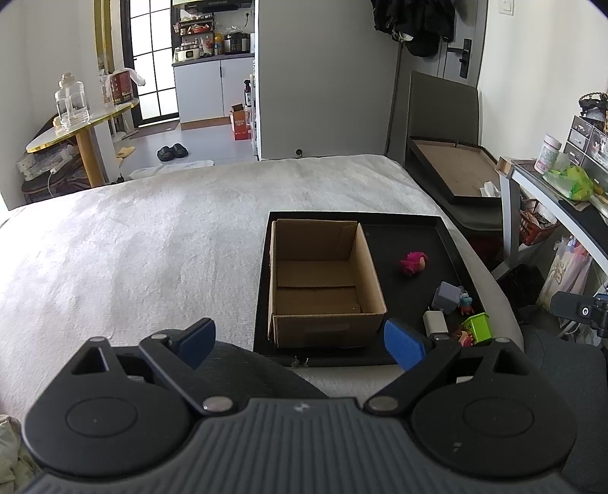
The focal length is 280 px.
- the spot at x=451, y=323 distance to camera: 40.2 centimetres
- depth of the spot at x=146, y=103: 239.6 centimetres
- nearest pick (the spot at x=290, y=356, the spot at x=299, y=109): The spot at x=290, y=356
